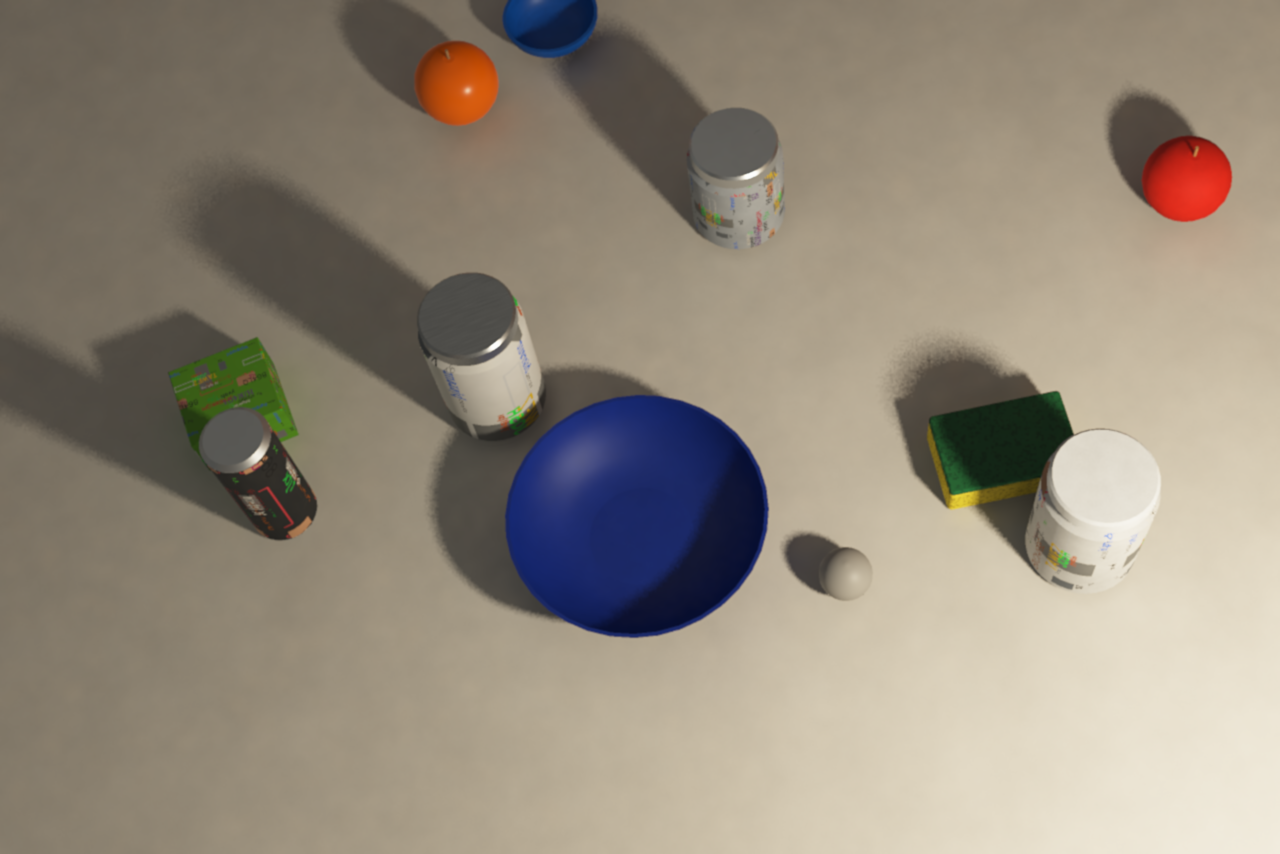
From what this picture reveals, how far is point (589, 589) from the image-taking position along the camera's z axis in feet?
4.094

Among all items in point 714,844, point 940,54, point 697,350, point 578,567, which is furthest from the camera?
point 940,54

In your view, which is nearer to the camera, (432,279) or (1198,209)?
(1198,209)

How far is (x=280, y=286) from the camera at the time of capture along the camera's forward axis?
1410 millimetres

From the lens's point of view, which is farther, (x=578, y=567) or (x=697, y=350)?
(x=697, y=350)

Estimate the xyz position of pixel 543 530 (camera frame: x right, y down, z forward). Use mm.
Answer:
(-74, 79, 1263)

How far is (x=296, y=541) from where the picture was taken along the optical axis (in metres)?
1.299

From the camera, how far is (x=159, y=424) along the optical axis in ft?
4.460

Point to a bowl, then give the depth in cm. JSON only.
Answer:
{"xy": [636, 516], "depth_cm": 127.6}

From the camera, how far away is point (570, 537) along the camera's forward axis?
1.271 meters

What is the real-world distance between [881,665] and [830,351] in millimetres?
266

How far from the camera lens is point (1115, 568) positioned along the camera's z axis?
117.3 centimetres

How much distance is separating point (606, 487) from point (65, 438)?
0.456 meters

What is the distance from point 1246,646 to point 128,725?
2.713 ft

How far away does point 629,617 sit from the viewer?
1227 millimetres

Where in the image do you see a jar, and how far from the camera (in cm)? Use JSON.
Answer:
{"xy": [1092, 510], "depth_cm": 111.3}

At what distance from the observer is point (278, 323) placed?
1.393 metres

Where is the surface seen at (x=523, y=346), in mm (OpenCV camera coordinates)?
(-87, -60, 1236)

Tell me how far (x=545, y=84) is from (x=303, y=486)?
1.465ft
